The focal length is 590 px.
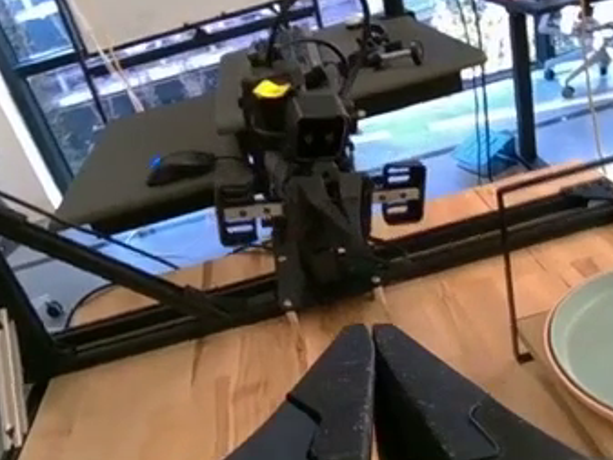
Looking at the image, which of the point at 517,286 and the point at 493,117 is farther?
the point at 493,117

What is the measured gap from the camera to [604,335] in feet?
1.546

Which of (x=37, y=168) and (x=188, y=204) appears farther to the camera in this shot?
(x=37, y=168)

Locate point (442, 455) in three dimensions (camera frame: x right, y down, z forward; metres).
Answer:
(0.015, 0.024, 0.062)

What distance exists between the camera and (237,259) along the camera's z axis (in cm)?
83.9

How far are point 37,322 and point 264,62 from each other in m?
0.397

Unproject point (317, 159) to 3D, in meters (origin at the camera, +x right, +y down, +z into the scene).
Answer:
(0.010, -0.060, 0.507)

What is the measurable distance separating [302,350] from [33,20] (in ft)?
10.439

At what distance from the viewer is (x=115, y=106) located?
10.719 ft

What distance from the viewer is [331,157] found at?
50.8 cm

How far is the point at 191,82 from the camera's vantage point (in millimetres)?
3074

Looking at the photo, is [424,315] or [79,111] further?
[79,111]

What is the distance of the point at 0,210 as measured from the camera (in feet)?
2.037

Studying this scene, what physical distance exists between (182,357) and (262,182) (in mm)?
262

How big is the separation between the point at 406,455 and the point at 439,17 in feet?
11.831

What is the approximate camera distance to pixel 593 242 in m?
0.673

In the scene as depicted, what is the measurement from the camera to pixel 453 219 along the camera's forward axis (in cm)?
78.7

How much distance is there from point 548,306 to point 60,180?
3351mm

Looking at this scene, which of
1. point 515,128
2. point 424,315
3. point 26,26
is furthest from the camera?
point 26,26

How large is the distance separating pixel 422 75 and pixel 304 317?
1.534 feet

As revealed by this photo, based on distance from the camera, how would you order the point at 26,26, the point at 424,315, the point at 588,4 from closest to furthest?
1. the point at 424,315
2. the point at 588,4
3. the point at 26,26

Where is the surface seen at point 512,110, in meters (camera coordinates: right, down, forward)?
(1.054, -0.613, 3.026)

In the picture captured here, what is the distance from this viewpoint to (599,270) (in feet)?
2.062
